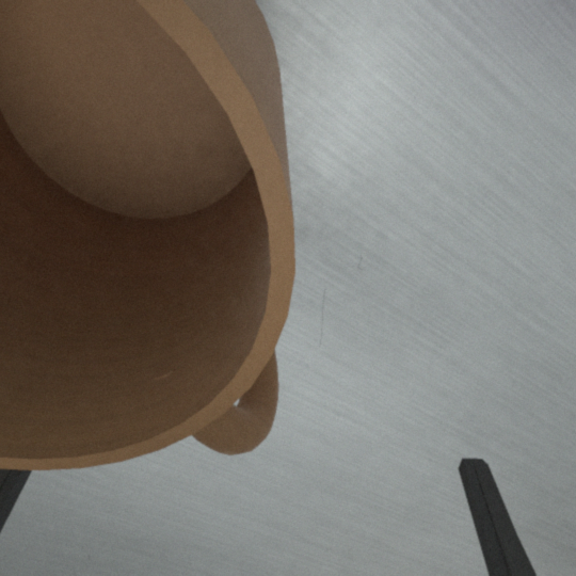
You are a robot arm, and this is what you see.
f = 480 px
Input: What distance lies between the mug and the tips of the gripper?
A. 3.0 inches B. 5.7 inches
Output: A
Input: How far must you still advance to be level with the point at (238, 517)?
A. 1.2 inches B. 0.6 inches C. 2.4 inches D. 0.3 inches
Output: C
Input: how far forward must the claw go to be level with the point at (187, 131)
A. 4.5 inches B. 2.5 inches
Output: B
Input: What's the distance between the gripper's fingertips and the point at (378, 405)?
A. 4.1 inches B. 10.1 inches C. 6.4 inches D. 16.0 inches
Output: A
Input: side-to-side offset of the point at (238, 517) from fingertips
Output: left: 0.7 inches
Input: Which way should the end effector shift to line up with the point at (187, 131), left or right?
A. right B. left
Output: B
